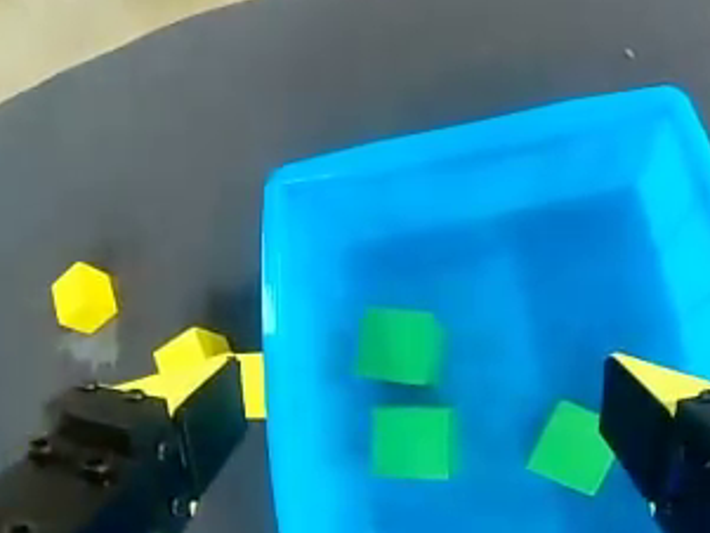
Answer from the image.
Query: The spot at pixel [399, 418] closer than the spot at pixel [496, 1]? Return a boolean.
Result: true
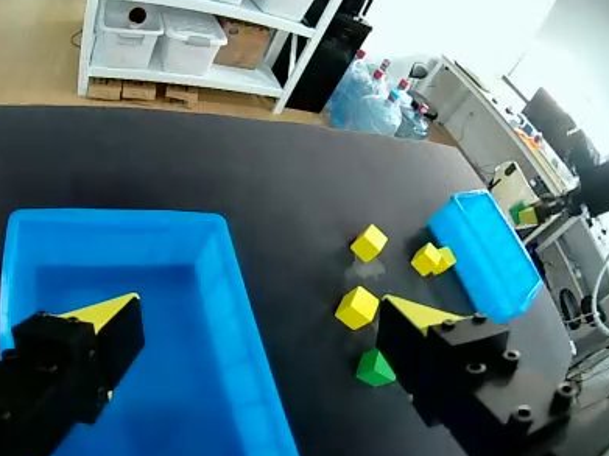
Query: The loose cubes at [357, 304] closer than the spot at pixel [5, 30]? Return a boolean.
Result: true
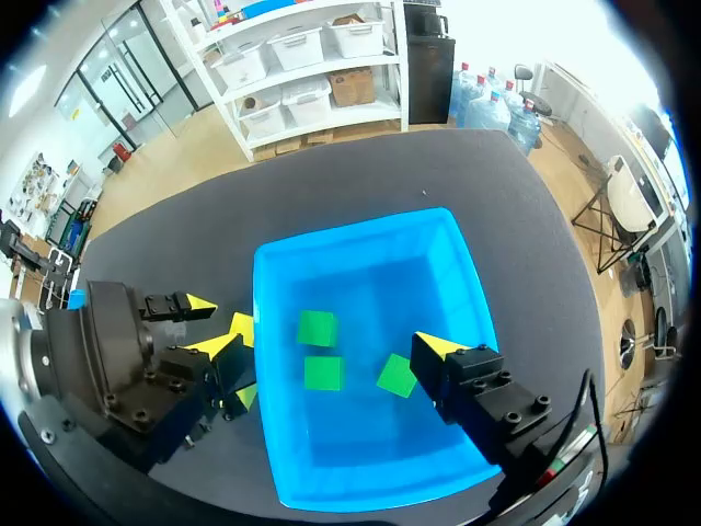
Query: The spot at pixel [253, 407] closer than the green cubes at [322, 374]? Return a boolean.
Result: false
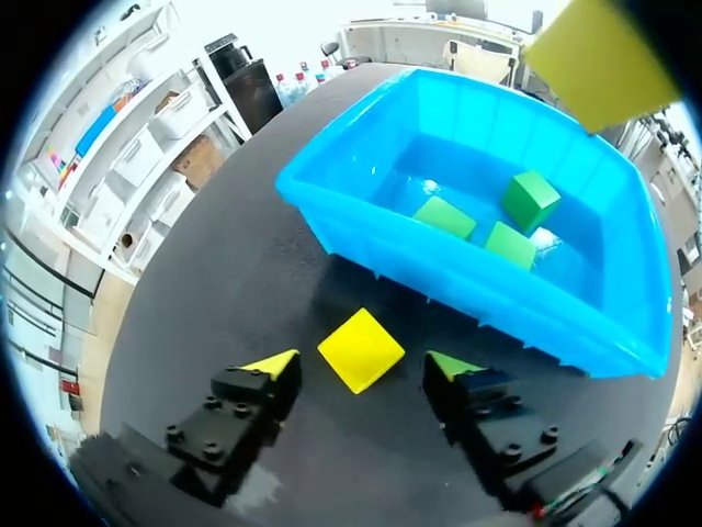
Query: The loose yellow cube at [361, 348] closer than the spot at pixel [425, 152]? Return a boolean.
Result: true
